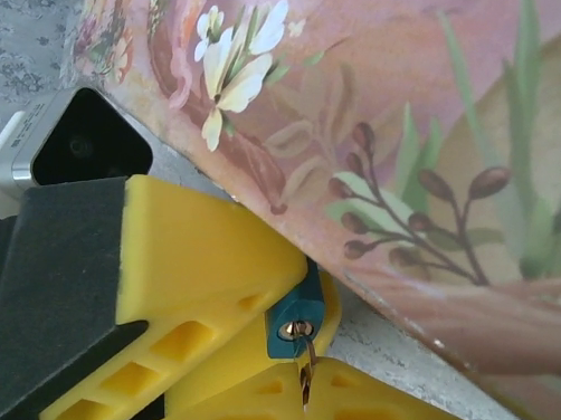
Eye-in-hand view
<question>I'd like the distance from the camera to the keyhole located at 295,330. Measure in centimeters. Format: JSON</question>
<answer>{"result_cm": 10.3}</answer>
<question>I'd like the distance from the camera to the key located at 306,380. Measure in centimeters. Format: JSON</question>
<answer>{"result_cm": 8.1}</answer>
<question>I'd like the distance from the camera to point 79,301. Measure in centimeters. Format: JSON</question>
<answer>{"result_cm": 7.9}</answer>
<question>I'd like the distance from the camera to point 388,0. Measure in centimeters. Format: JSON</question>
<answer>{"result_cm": 6.3}</answer>
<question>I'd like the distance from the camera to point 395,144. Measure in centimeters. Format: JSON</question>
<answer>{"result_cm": 5.8}</answer>
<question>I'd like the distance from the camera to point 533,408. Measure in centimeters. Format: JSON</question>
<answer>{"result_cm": 4.4}</answer>
